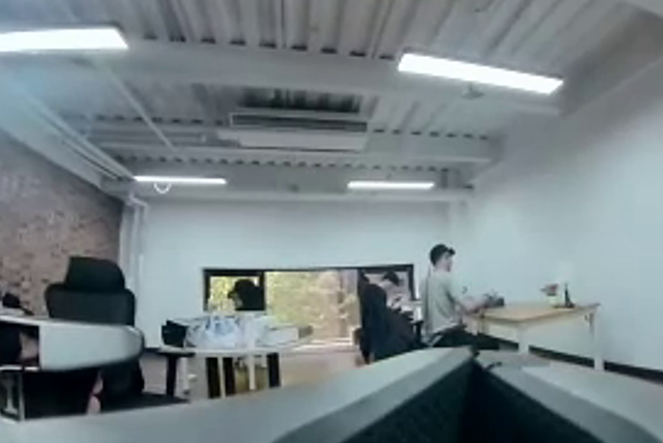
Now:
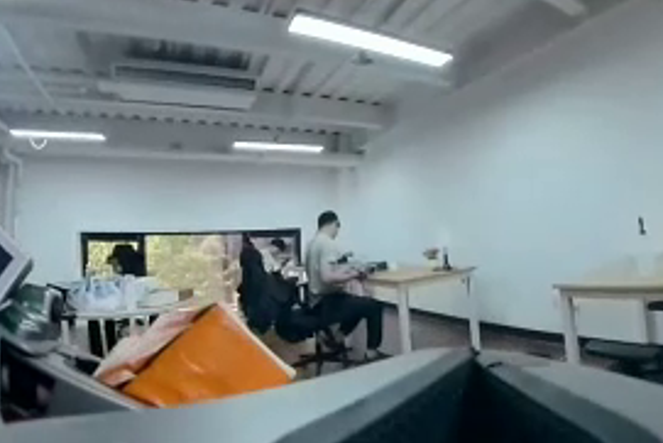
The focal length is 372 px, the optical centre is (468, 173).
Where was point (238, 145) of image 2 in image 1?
[352, 185]
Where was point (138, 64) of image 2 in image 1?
[254, 113]
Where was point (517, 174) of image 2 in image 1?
[639, 200]
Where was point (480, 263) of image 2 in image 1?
[605, 299]
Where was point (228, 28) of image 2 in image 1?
[337, 72]
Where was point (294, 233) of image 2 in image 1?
[408, 268]
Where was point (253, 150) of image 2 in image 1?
[366, 189]
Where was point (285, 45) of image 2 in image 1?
[393, 85]
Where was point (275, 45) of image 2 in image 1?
[384, 86]
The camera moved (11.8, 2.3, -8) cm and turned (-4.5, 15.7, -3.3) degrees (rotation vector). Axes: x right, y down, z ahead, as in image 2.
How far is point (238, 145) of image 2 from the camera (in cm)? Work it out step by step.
Same point in image 1: (352, 185)
Lens distortion: too large to triangulate
Depth by eye ≈ 432.0 cm
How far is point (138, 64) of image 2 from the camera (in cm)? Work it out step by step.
Same point in image 1: (254, 113)
Lens distortion: too large to triangulate
Depth by eye ≈ 264.2 cm
